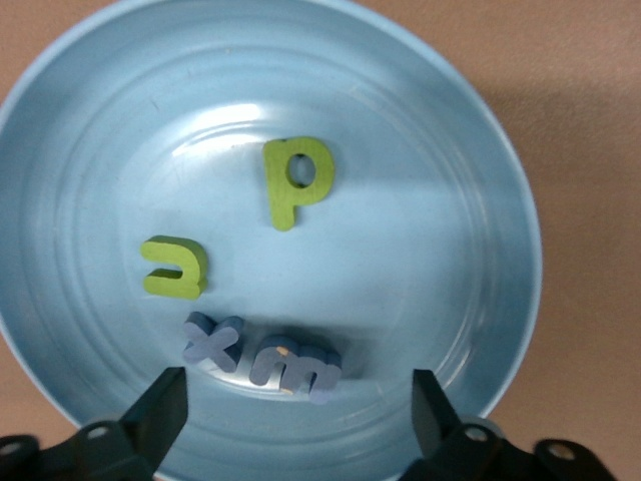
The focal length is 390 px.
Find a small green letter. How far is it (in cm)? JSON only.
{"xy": [285, 192], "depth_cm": 13.9}
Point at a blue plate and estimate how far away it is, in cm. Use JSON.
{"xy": [136, 127], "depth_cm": 14.0}
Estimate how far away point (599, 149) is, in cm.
13.8
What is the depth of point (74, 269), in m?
0.159
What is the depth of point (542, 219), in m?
0.147
